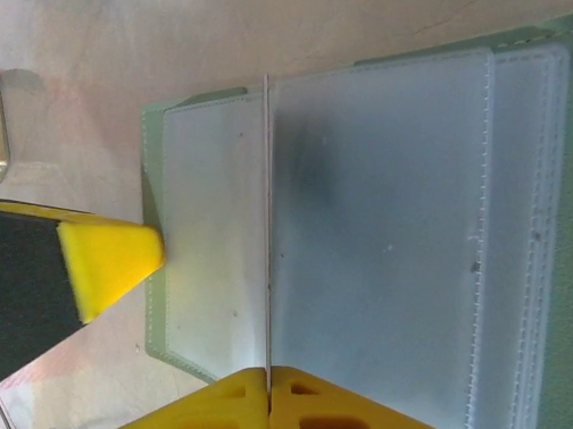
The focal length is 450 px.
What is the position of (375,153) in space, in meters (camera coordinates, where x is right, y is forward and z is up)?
(0.020, 0.104, 0.014)

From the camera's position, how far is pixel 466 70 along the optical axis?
9.0 cm

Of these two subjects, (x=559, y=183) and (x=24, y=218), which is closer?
(x=559, y=183)

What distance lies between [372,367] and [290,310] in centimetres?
2.8

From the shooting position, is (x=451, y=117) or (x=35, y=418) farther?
(x=35, y=418)

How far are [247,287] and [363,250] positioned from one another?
51 mm

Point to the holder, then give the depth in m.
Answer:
(381, 235), 0.103 m

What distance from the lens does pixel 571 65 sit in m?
0.078

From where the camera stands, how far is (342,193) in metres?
0.110

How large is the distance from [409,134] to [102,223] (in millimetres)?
108

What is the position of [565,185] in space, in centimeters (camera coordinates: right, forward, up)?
(4.7, 7.8, 0.5)

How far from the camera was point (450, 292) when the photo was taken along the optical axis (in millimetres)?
92

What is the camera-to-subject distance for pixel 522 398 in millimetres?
83

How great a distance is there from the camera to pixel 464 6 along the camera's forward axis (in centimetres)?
9.7

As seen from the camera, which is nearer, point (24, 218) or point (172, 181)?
point (24, 218)

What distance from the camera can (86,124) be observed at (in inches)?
9.80

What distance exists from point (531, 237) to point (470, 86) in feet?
0.102

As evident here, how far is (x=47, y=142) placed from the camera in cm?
30.2
